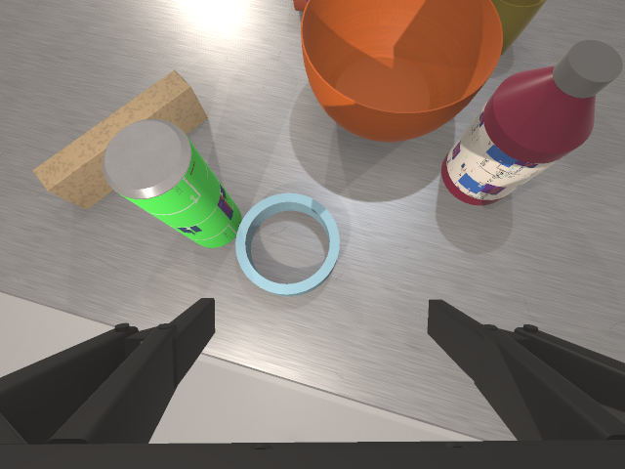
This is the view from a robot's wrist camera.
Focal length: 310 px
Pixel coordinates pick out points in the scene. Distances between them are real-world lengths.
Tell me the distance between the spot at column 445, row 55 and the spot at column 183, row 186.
302 millimeters.
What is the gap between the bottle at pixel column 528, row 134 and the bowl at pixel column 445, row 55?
11 millimeters.
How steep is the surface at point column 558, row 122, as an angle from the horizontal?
53 degrees.
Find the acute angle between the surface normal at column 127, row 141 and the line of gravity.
0 degrees.
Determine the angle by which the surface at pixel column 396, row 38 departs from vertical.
35 degrees.
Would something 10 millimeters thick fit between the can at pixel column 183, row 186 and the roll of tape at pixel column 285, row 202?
No.
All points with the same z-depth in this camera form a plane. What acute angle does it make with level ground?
16 degrees.
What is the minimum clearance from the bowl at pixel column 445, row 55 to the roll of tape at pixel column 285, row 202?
72 millimeters.
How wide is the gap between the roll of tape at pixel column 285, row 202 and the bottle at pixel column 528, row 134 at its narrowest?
122 millimeters.
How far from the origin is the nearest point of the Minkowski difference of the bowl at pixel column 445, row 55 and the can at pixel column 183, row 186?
113 millimeters.
